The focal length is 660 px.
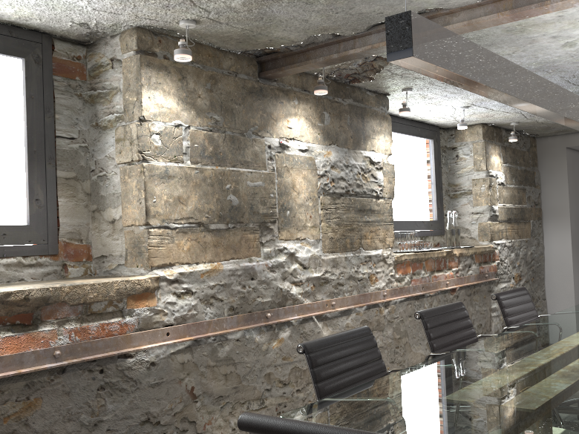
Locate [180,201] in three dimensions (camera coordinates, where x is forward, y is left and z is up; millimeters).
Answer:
(2977, 489, 70)

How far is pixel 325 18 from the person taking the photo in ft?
9.30

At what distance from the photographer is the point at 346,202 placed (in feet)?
13.1

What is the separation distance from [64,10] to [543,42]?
2.28 meters

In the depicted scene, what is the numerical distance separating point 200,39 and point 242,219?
88 centimetres

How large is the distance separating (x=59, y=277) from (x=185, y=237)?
22.1 inches

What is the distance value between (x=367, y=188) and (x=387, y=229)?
1.19ft

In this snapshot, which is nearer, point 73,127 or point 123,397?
point 123,397

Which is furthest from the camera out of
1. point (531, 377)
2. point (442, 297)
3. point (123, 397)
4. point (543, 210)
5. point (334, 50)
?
point (543, 210)

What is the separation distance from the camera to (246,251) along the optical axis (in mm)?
3294

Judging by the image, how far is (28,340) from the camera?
2392 millimetres

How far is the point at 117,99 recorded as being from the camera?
9.69ft

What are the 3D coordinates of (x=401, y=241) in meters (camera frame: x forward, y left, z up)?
(4.67, -0.80, -0.18)

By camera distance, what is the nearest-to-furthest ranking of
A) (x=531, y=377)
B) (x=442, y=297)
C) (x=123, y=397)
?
(x=531, y=377), (x=123, y=397), (x=442, y=297)

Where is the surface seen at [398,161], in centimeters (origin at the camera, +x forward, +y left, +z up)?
(527, -88, 45)

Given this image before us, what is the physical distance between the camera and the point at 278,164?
352 cm

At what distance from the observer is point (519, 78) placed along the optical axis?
2.12 meters

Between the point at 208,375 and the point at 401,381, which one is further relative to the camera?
the point at 208,375

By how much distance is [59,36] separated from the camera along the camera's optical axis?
9.81ft

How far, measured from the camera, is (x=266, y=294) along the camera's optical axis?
3.37 metres

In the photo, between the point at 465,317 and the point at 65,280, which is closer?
the point at 65,280

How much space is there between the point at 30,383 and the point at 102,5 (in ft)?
4.77

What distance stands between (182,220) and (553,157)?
4.88 meters
